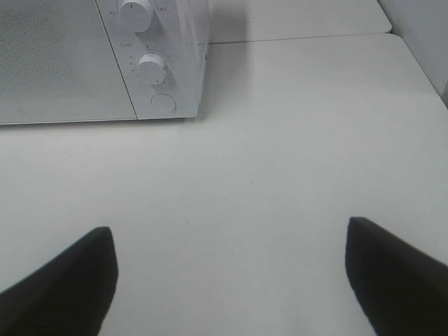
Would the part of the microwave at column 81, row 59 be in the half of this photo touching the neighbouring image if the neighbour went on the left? yes
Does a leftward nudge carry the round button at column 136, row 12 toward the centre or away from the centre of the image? away from the centre
